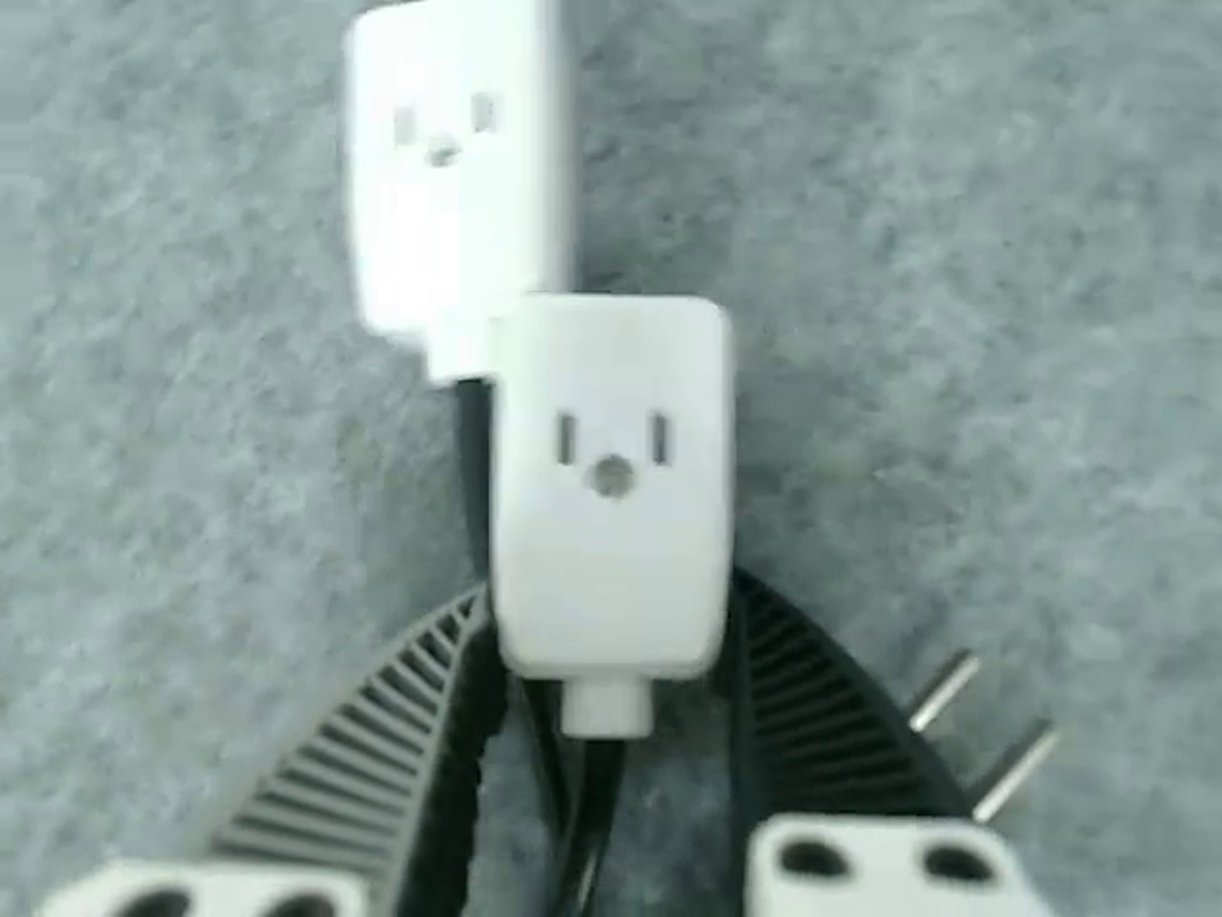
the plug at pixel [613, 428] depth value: 0.107 m
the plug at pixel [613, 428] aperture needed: 0.029 m
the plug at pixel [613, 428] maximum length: 0.056 m
